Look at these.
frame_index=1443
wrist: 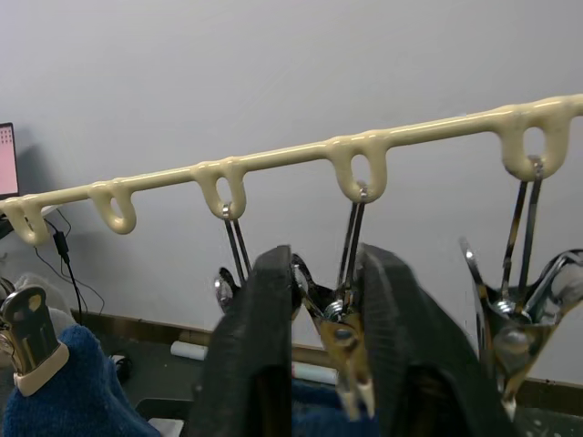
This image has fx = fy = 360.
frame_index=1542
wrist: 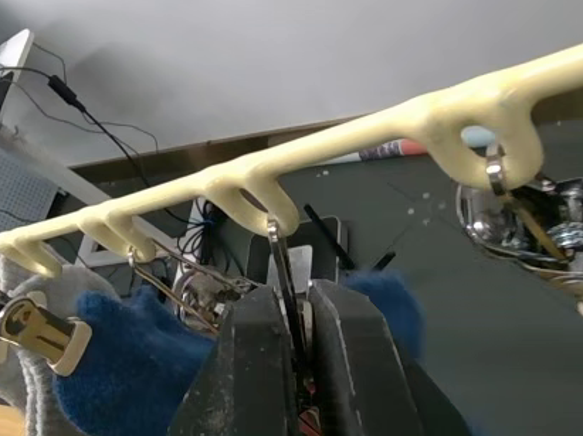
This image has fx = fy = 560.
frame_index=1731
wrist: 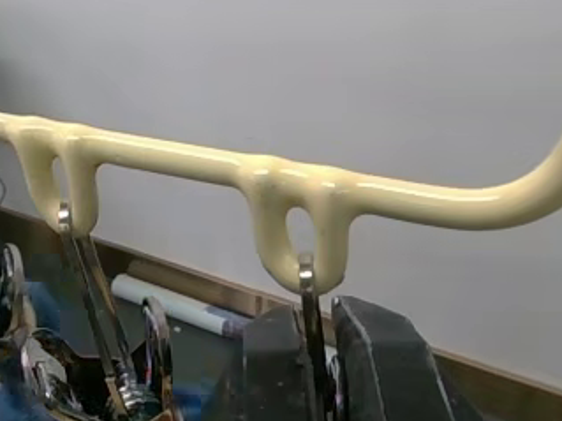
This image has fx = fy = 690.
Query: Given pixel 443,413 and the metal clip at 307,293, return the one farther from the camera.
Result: The metal clip at 307,293
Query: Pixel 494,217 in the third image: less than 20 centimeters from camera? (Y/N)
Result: Y
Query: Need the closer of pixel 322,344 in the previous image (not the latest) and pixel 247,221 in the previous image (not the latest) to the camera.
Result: Pixel 322,344 in the previous image (not the latest)
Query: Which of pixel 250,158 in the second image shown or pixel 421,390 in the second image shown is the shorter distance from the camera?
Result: Pixel 421,390 in the second image shown
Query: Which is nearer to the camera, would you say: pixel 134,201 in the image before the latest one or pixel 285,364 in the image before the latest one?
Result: Pixel 285,364 in the image before the latest one
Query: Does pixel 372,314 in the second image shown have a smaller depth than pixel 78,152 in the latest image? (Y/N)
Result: Y
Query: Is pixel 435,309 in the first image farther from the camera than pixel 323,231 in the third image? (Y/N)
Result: N
